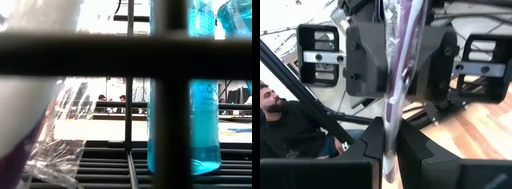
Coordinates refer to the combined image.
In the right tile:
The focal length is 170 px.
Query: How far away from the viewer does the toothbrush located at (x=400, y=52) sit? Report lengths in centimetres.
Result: Estimated at 7.2 cm.
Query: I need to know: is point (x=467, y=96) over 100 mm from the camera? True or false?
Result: True.
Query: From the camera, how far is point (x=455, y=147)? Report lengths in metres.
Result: Looks like 0.481 m.
